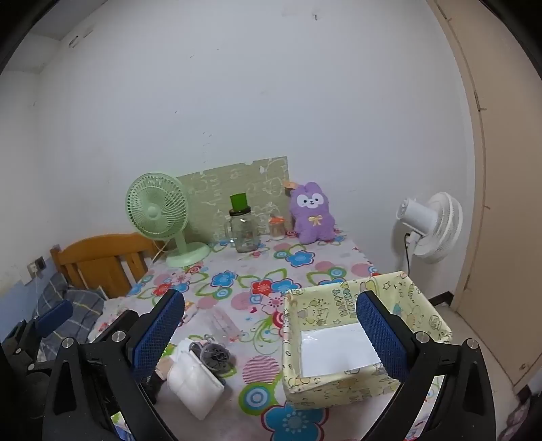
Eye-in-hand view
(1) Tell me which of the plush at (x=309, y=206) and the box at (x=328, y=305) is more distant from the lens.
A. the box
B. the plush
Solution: B.
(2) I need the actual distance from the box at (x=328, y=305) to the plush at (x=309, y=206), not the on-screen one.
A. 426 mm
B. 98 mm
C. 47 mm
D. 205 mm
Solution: A.
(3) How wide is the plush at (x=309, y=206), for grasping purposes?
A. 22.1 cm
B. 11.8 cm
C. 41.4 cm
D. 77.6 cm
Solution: B.
